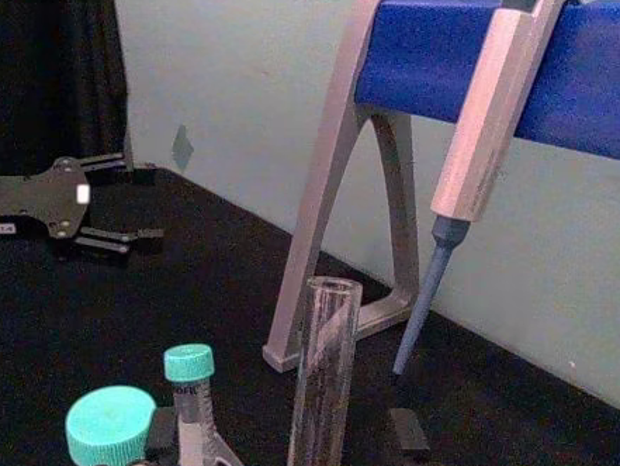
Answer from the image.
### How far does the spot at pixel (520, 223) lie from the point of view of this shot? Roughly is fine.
45cm

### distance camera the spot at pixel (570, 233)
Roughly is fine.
42cm

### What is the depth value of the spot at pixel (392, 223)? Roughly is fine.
48cm

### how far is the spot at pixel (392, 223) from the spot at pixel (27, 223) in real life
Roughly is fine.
29cm

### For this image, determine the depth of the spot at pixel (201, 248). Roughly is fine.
64cm

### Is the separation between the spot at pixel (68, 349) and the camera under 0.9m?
yes

